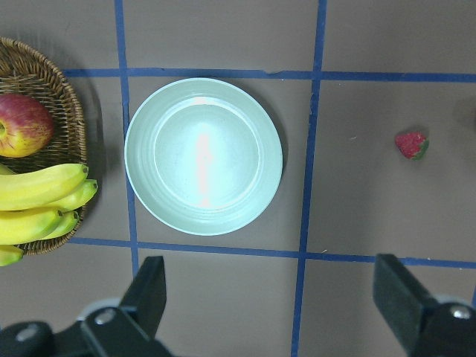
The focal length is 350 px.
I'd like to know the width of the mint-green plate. about 196 mm
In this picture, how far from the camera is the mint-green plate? about 445 mm
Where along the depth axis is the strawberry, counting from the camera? about 400 mm
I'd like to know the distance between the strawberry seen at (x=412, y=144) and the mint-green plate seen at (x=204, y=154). about 249 mm
